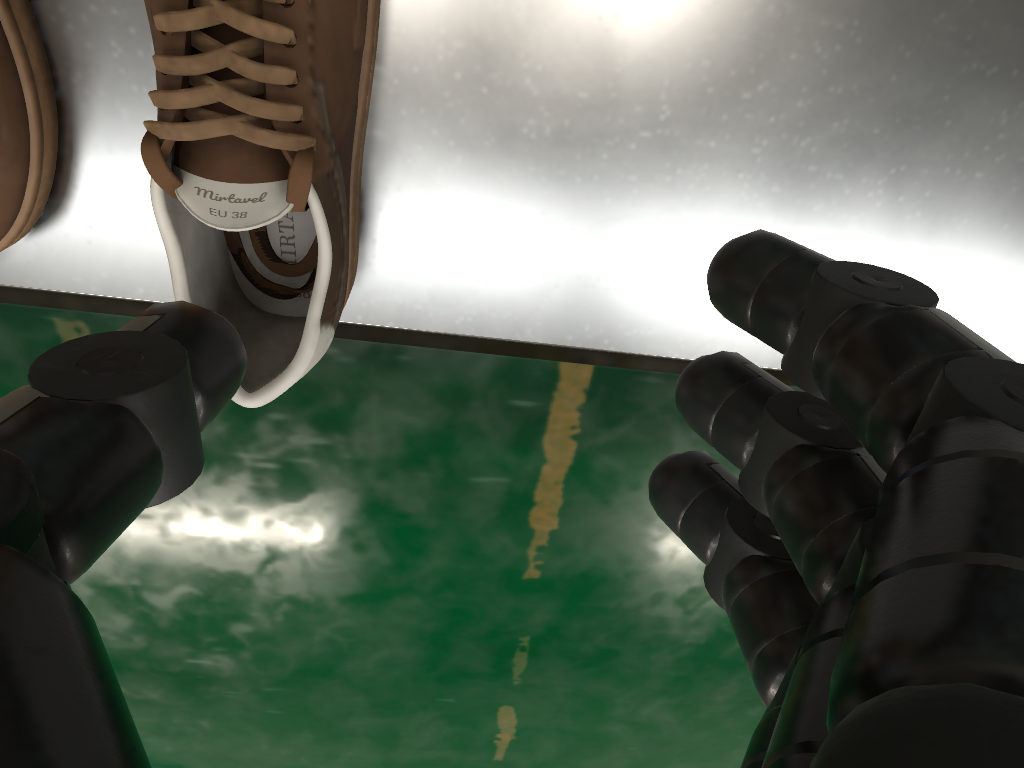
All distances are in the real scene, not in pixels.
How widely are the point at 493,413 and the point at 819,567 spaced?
320 millimetres

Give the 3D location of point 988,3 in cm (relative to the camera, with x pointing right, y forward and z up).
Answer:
(22.3, 31.0, 17.8)

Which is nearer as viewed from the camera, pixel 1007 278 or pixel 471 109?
pixel 471 109

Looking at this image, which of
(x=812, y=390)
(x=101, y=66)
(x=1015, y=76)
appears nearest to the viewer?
(x=812, y=390)

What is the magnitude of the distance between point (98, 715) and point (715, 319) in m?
0.367

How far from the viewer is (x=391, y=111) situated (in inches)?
12.67

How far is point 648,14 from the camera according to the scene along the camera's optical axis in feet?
1.002

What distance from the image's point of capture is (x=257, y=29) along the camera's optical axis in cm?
23.4

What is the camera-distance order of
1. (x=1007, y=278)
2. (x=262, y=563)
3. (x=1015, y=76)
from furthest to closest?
(x=262, y=563) → (x=1007, y=278) → (x=1015, y=76)

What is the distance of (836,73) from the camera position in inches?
12.71

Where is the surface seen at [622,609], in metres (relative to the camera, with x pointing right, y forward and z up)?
(0.089, 0.532, -0.181)

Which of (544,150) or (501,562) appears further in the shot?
(501,562)

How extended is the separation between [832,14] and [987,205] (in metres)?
0.143

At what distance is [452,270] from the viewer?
14.41 inches

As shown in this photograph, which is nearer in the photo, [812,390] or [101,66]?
[812,390]

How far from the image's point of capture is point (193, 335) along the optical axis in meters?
0.138

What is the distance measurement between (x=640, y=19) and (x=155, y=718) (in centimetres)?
64.8

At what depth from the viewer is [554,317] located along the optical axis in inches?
15.13

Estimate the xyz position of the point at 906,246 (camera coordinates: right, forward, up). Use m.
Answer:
(0.221, 0.372, 0.077)

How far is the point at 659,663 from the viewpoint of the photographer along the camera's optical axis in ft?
1.875

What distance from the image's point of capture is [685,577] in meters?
0.516

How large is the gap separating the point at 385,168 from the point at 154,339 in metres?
0.229
